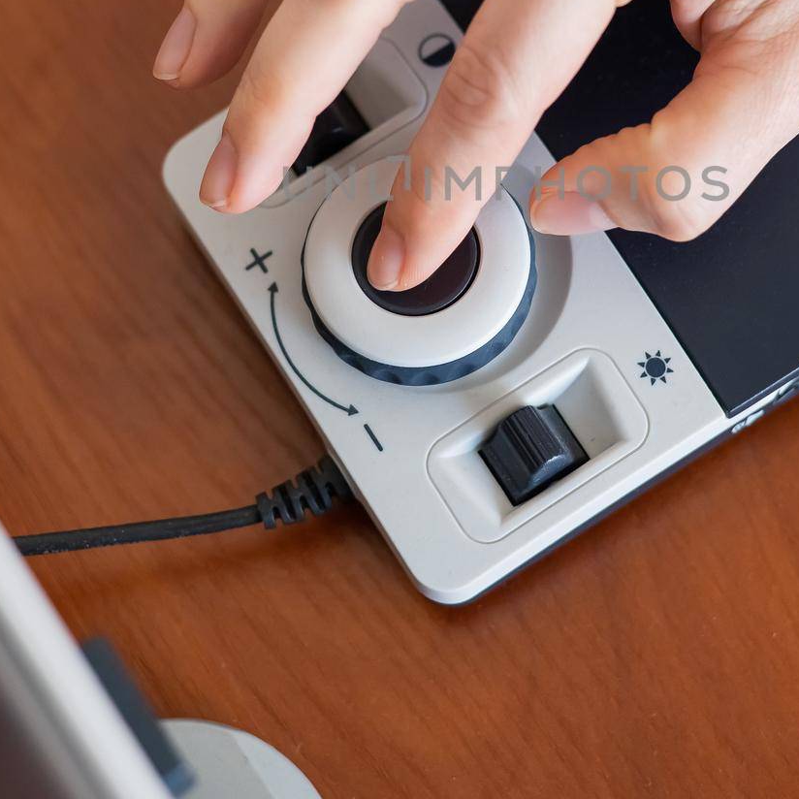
Prompt: Depth reading at the black cable?
Response: 15.0 inches

Prompt: Estimate the distance between the camera and the white control panel located at 465,356.
Response: 15.0 inches

Prompt: If I'm looking through this camera, how far away is the spot at 792,439?
Response: 15.7 inches

Prompt: What is the distance between the camera and the spot at 217,556?
Response: 15.3 inches

Prompt: Kindly provide the distance between the white control panel located at 465,356 and the spot at 217,556.
Response: 2.6 inches

Prompt: Along the viewing direction, how far away is the spot at 567,486?
Response: 14.9 inches

Prompt: Taking depth into account, what's the distance between the spot at 792,439 and the black cable located at 264,511?
Response: 4.4 inches

